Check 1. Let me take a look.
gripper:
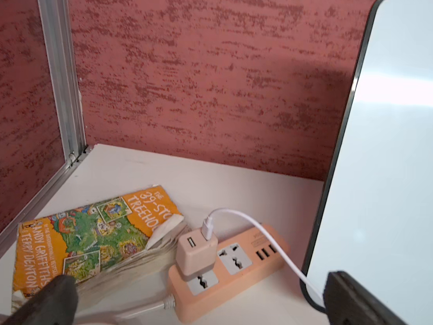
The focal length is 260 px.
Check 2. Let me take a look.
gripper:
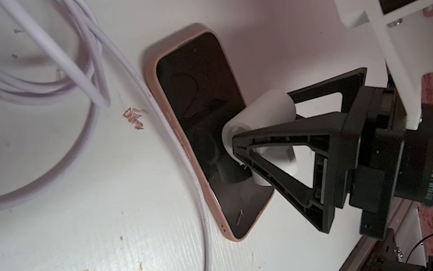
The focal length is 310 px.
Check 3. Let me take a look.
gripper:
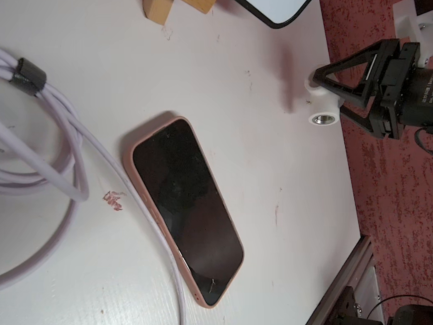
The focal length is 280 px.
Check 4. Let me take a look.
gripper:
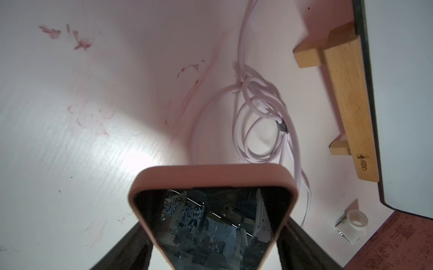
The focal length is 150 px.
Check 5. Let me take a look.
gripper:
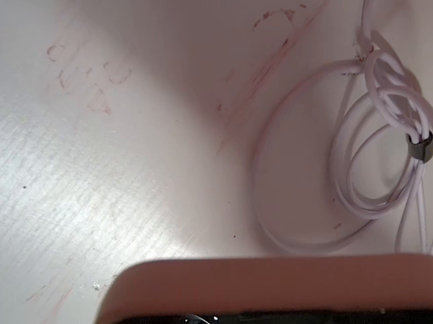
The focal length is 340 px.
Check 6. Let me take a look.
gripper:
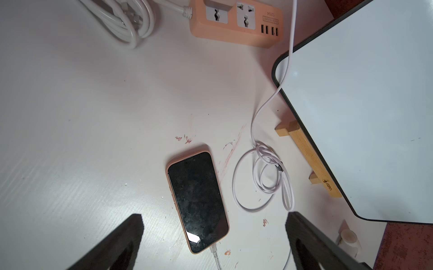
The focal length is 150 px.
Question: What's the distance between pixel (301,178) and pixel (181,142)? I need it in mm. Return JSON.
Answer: {"estimate_mm": 289}

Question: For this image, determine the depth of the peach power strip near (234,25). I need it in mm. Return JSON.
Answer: {"estimate_mm": 226}

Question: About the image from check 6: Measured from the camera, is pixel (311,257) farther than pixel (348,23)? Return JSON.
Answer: {"estimate": false}

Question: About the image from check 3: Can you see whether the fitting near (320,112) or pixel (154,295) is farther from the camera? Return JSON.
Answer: {"estimate": "fitting near (320,112)"}

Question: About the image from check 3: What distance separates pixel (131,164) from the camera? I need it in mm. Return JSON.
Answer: {"estimate_mm": 200}

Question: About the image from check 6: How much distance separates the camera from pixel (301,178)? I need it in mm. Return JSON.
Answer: {"estimate_mm": 350}

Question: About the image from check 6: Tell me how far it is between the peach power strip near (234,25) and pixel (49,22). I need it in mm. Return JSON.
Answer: {"estimate_mm": 223}

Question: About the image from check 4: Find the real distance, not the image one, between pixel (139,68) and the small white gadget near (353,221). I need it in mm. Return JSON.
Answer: {"estimate_mm": 471}

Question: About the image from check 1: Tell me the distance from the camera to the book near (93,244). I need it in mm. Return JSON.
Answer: {"estimate_mm": 319}

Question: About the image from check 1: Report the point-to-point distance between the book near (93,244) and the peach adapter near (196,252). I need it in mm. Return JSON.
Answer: {"estimate_mm": 133}

